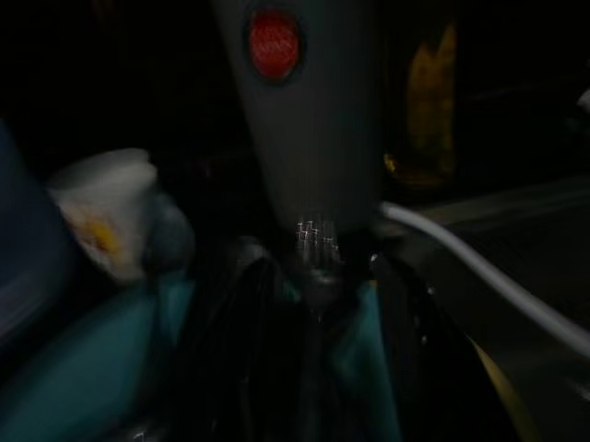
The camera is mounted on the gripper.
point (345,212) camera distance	306 mm
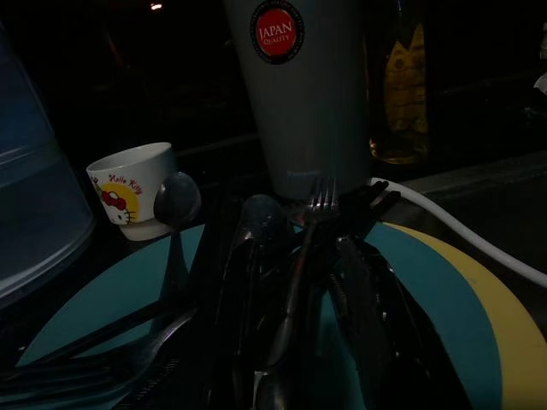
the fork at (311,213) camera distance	246 mm
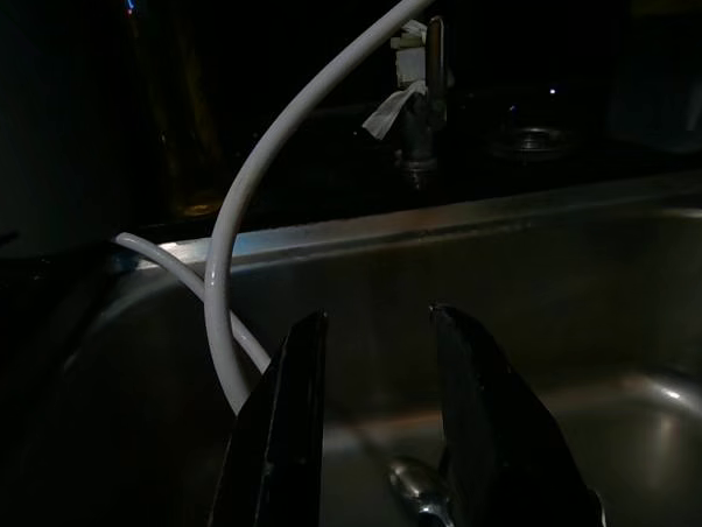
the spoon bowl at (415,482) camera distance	387 mm
